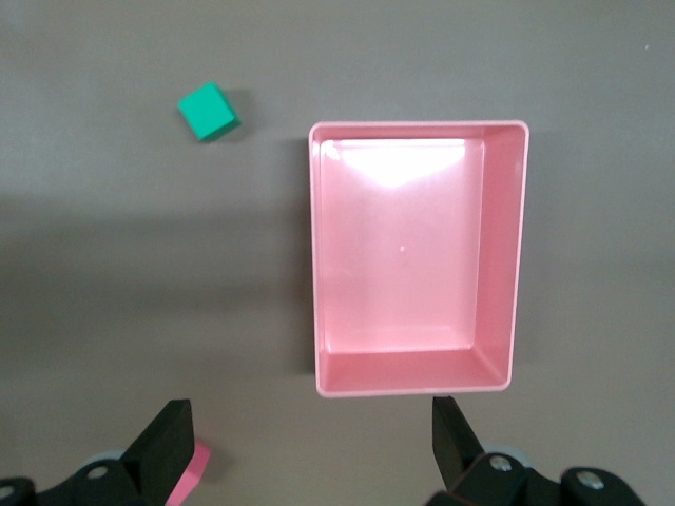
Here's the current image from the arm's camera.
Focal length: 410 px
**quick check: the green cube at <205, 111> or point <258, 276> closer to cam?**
The green cube at <205, 111>.

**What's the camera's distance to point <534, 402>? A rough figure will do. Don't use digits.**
Sixty-two centimetres.

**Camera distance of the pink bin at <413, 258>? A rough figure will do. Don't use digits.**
Fifty-seven centimetres.

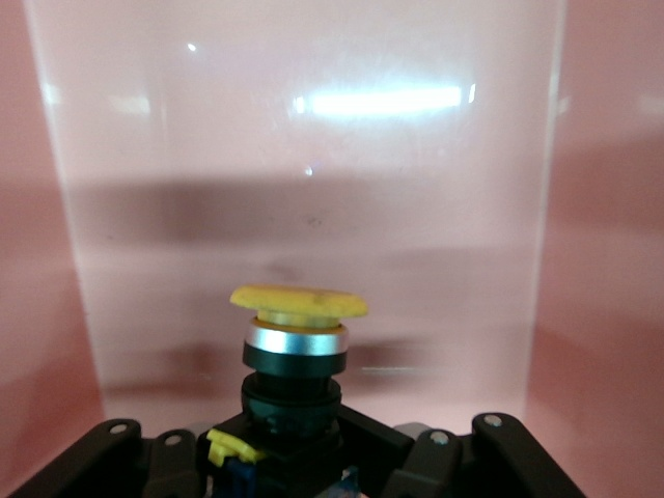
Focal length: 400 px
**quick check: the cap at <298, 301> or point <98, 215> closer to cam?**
The cap at <298, 301>.

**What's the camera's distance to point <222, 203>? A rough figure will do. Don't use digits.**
Eighteen centimetres.

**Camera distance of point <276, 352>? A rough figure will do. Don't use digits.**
Eleven centimetres.

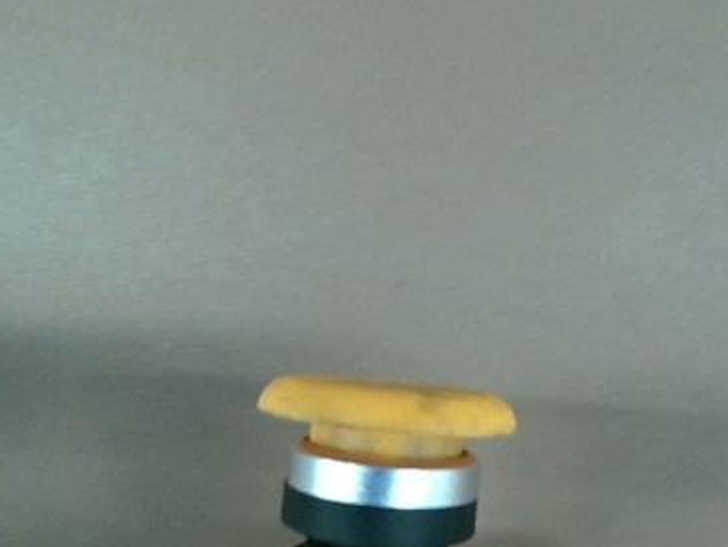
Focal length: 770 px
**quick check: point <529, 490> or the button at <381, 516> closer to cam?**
The button at <381, 516>.

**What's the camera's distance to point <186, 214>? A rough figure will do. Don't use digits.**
Twenty-one centimetres.

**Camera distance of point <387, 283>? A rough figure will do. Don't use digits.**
Twenty centimetres.

